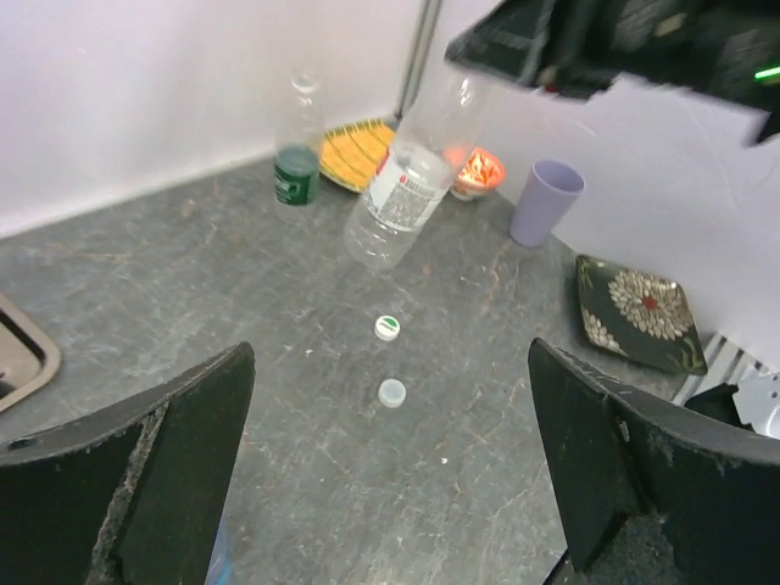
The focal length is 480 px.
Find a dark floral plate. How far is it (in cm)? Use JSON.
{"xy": [638, 317], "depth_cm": 74.2}
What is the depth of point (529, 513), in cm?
51.3
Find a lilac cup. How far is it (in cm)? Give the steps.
Location: (553, 185)
Edges: (513, 238), (567, 166)
Span in the image = sqrt((567 - 513)**2 + (238 - 166)**2) = 90 px
Real span ~ 14.2 cm
Depth = focal length * real span / span in the image = 480 * 14.2 / 90 = 75.7 cm
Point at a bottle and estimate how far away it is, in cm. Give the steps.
Location: (432, 146)
Edges: (388, 151), (449, 185)
Span in the image = sqrt((449 - 388)**2 + (185 - 151)**2) = 70 px
Real span ~ 5.9 cm
Depth = focal length * real span / span in the image = 480 * 5.9 / 70 = 40.5 cm
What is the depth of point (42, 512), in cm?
6.0
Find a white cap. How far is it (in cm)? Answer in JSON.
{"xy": [391, 389], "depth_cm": 56.7}
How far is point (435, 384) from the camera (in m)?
0.59
